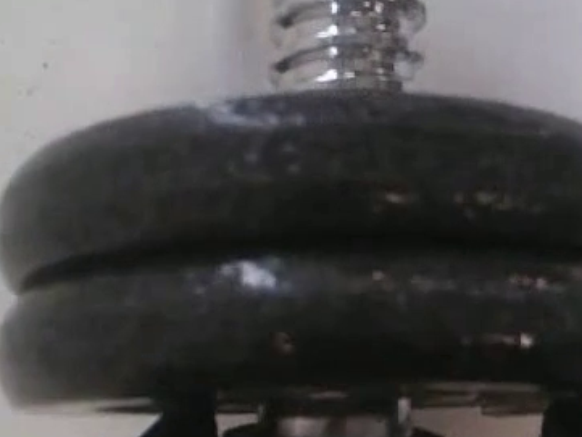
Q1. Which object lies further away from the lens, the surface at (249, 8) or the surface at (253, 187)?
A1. surface at (249, 8)

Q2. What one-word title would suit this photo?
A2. Dumbbell

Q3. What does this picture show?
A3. It shows a blurry close-up of two thick, dark round weights stacked on a shiny threaded metal bar, against a pale background.

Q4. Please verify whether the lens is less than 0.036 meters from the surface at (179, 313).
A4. No

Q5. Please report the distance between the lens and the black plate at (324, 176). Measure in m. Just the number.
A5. 0.080

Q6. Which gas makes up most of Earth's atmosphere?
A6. Nitrogen

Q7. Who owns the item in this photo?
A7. The photo can't tell us who owns it.

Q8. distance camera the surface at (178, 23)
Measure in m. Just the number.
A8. 0.172

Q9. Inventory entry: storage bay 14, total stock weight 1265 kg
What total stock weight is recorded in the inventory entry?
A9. 1265 kg

